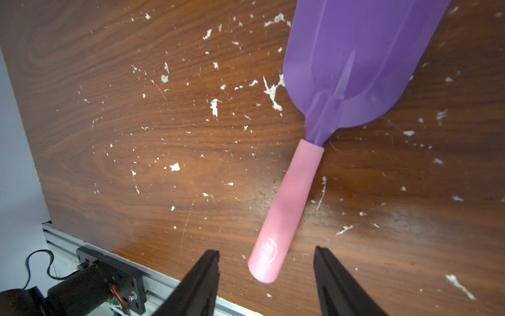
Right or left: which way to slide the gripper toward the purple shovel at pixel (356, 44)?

Right

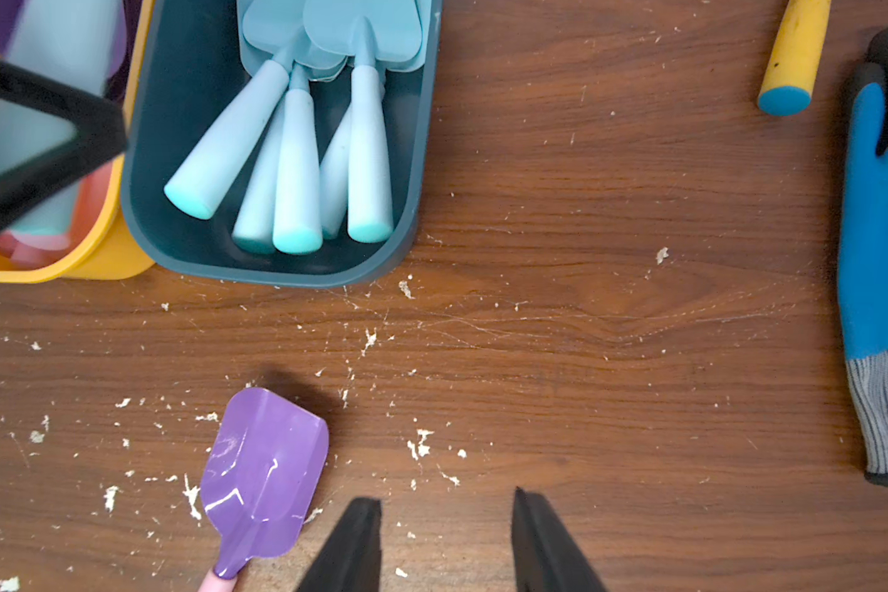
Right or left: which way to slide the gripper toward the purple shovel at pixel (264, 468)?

Left

